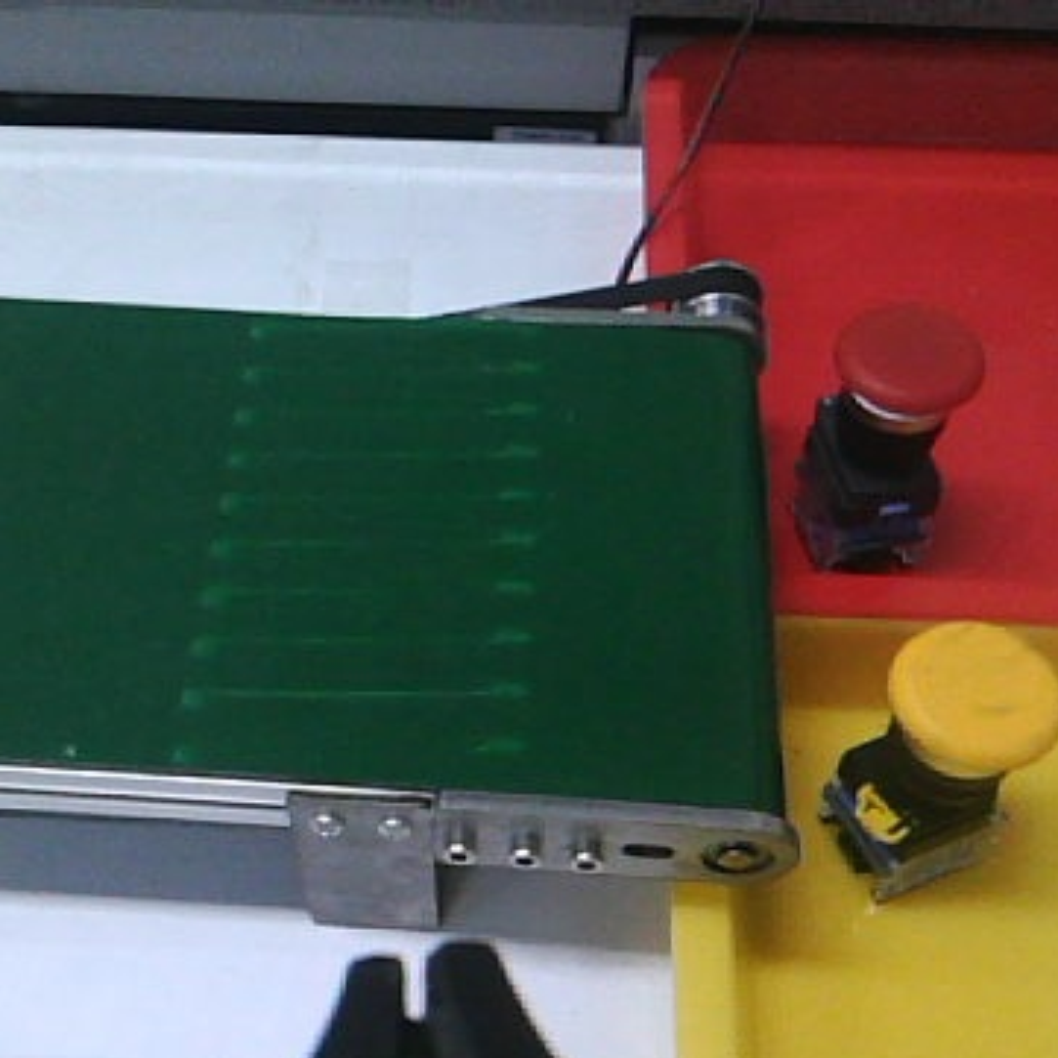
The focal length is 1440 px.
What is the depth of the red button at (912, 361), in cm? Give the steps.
True size ≈ 3.7 cm
Endpoints: (836, 361), (983, 361)
Apparent size = 983 − 836 = 147 px
Distance from the camera = focal length × true size / apparent size = 1440 × 3.7 / 147 = 36.2 cm
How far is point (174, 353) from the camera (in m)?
0.40
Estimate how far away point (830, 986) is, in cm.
36.6
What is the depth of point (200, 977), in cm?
37.3
